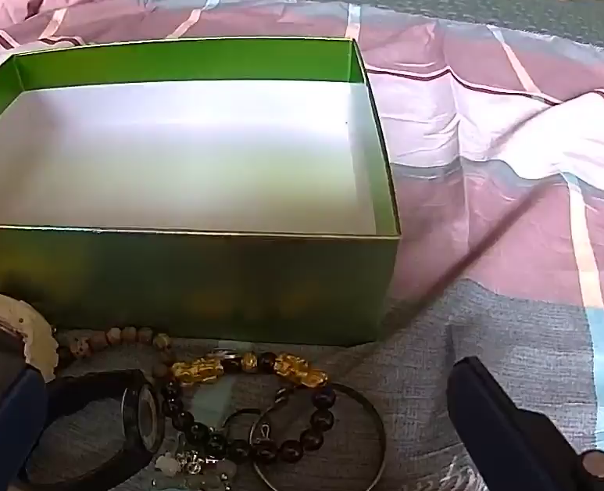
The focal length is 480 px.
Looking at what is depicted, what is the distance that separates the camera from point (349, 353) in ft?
0.72

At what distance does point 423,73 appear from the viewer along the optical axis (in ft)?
1.43

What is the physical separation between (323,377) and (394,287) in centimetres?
7.3

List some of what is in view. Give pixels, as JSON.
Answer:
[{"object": "black bead bracelet", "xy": [257, 427]}]

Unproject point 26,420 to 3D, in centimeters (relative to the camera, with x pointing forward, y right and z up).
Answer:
(8.4, -5.7, -3.8)

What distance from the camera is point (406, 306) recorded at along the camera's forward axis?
9.46 inches

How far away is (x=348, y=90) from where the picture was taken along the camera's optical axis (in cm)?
33.7

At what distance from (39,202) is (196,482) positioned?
22.0 cm

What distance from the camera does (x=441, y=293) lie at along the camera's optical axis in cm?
24.0

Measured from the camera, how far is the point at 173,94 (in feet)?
1.13

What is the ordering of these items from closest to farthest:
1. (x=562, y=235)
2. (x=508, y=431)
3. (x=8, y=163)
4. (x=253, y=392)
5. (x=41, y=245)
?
(x=508, y=431) < (x=41, y=245) < (x=253, y=392) < (x=562, y=235) < (x=8, y=163)

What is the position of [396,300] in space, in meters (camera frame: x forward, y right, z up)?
(0.243, 0.049, -0.028)

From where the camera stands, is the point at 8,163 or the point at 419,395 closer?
the point at 419,395

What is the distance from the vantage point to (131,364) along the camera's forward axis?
21.2 cm

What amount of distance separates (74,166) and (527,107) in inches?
15.49

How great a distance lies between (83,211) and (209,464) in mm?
188

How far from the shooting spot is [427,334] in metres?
0.23

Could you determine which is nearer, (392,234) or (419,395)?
(392,234)
